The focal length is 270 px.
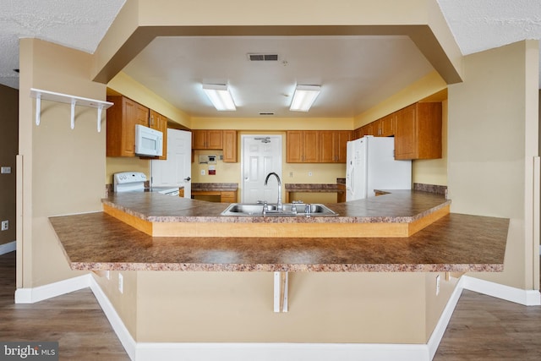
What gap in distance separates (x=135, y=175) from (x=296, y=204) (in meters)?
2.46

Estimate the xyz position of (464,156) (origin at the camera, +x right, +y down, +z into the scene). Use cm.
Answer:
(205, -25, 282)

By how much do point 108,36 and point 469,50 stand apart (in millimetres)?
3396

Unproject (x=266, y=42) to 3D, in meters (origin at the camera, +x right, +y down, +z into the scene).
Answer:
(-0.04, -1.28, 2.47)

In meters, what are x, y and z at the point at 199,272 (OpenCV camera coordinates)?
(-0.48, 0.61, 1.78)

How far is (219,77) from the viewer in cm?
337

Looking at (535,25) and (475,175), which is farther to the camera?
(475,175)

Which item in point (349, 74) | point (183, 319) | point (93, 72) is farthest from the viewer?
point (349, 74)

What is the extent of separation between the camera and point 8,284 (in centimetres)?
283

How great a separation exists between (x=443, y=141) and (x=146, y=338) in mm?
3817

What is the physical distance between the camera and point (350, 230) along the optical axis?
179 cm

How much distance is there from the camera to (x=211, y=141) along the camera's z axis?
5863 millimetres

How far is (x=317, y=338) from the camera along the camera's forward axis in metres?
1.79

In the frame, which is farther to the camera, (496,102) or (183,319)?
(496,102)

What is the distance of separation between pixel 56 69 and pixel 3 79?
6.03 ft

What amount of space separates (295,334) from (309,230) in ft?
2.32

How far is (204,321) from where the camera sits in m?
1.78

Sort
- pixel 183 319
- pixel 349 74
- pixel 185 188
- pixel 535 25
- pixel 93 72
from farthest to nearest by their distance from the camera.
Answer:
pixel 185 188
pixel 349 74
pixel 93 72
pixel 535 25
pixel 183 319

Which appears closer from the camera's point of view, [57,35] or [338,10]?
[338,10]

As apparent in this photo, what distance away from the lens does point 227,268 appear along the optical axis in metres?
1.27

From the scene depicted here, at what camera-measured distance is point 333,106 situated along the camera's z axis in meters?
4.81

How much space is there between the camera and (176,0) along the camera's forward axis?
1.80 m

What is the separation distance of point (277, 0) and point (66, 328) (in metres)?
2.90
